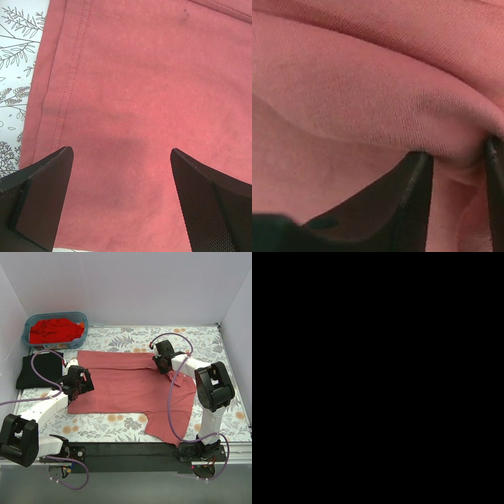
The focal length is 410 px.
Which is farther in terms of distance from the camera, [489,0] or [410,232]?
[489,0]

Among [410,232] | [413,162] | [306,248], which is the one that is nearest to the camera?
[306,248]

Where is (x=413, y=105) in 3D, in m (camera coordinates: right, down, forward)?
(0.011, -0.007, 0.131)

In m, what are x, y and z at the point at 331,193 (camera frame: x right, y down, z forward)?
(-0.017, 0.025, 0.162)

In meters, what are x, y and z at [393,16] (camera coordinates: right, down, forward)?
(0.005, -0.035, 0.131)

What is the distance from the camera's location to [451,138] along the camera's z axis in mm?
139

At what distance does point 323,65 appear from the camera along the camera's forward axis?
130 mm

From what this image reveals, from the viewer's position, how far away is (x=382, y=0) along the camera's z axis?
5.12 inches

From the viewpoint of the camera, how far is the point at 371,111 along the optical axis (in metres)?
0.132

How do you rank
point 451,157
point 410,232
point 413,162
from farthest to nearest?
point 451,157 → point 413,162 → point 410,232

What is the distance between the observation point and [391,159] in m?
0.157

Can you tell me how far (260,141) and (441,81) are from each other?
0.066 m

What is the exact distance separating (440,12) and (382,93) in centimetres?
3.2

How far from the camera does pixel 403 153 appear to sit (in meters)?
0.156

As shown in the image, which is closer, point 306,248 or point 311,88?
point 306,248

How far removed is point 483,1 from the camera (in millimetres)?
130

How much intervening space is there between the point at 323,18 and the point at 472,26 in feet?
0.155

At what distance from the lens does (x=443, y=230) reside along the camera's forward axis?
0.170 m

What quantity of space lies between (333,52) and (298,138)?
37 millimetres

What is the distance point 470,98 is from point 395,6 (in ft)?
0.127

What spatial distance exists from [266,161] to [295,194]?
17mm

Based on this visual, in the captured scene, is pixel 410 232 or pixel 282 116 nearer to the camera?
pixel 410 232

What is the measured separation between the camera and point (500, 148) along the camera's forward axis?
126 millimetres
